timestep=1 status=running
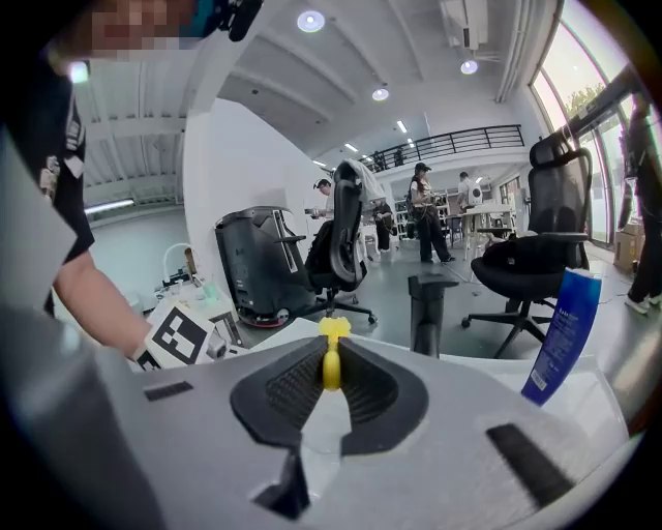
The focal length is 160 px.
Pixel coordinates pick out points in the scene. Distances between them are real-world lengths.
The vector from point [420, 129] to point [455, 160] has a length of 1.75 meters.
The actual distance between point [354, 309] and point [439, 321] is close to 1.08 meters.
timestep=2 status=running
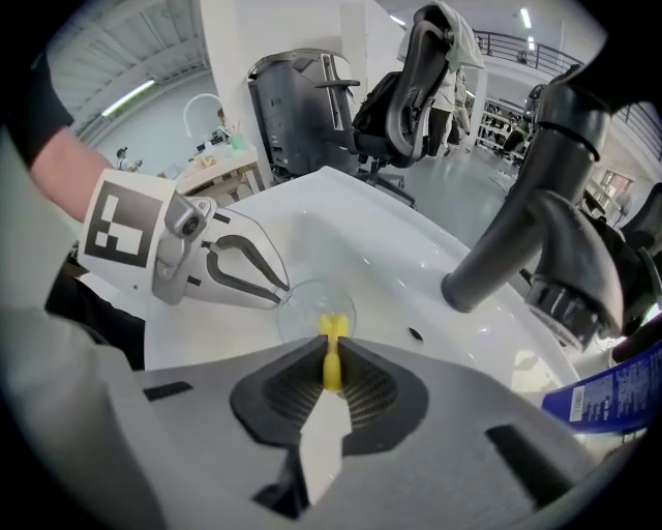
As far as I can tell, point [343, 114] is 0.60 meters from the camera.
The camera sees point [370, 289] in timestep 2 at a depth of 0.17 meters.
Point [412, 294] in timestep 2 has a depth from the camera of 0.15 meters.
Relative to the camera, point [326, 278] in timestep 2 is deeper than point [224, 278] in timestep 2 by 0.06 meters.
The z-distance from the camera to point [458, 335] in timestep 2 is 0.12 meters.
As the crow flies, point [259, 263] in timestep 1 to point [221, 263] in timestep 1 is 0.50 meters.
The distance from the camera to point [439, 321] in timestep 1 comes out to 0.17 meters.
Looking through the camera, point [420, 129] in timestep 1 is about 4.26 meters away.
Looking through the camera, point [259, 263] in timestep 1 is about 1.20 meters away.
